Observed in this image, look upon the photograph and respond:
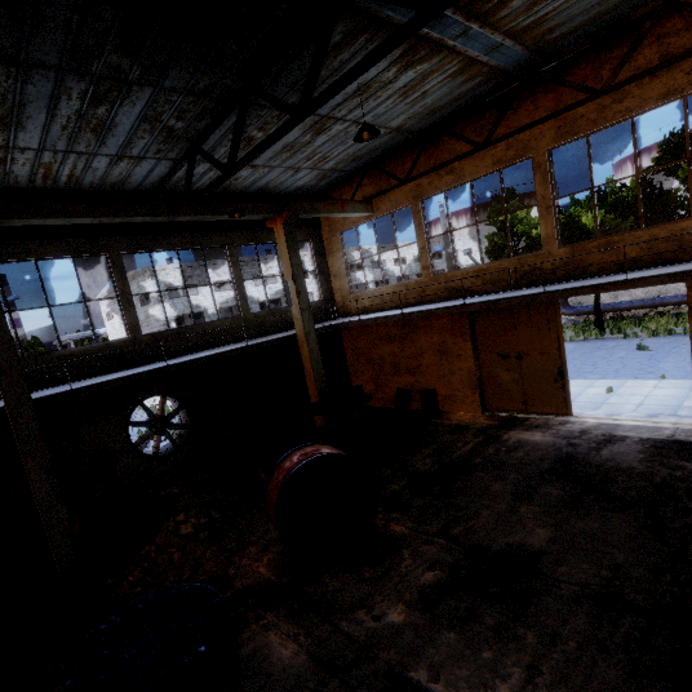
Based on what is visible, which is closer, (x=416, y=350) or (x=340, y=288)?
(x=416, y=350)

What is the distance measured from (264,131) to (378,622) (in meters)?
11.5

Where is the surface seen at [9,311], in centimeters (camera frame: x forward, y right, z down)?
(1053, -900, -91)

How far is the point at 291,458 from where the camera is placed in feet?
26.0

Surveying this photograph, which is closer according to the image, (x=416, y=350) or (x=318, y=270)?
(x=416, y=350)

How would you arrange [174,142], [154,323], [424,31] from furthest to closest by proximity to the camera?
[154,323]
[174,142]
[424,31]

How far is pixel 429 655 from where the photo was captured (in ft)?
17.5

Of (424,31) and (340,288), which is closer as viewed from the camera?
(424,31)

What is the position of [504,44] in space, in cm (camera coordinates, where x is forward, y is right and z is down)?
(1008, 357, -685)

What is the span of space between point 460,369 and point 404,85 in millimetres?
8785

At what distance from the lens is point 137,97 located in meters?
8.41

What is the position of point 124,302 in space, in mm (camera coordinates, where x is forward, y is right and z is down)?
(12481, -6893, -1335)

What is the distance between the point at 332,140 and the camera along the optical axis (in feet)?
42.6

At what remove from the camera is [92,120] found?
8.77m

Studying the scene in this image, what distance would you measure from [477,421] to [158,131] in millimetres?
12382

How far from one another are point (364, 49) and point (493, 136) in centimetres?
533

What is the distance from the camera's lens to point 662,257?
34.3ft

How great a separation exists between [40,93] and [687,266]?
12931 mm

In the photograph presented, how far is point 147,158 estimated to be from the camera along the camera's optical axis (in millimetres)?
11070

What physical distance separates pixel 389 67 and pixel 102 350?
35.0 ft

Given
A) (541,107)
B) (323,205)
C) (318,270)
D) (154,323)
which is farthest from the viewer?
(154,323)

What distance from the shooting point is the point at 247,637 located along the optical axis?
6.12m

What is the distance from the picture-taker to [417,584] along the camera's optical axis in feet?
22.0
